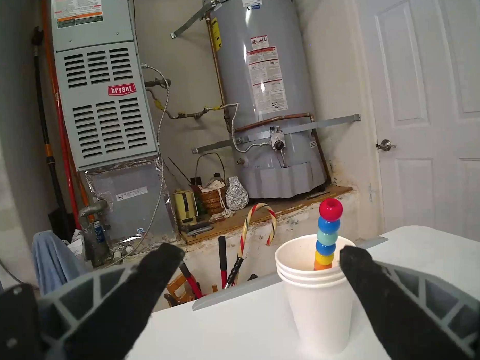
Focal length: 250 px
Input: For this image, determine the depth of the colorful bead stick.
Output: Maybe 7.1 inches.
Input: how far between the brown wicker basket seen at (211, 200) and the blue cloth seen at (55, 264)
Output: approx 36.2 inches
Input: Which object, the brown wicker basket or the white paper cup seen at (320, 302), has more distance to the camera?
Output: The brown wicker basket is further.
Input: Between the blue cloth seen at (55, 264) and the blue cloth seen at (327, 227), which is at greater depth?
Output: The blue cloth seen at (55, 264) is the farther one.
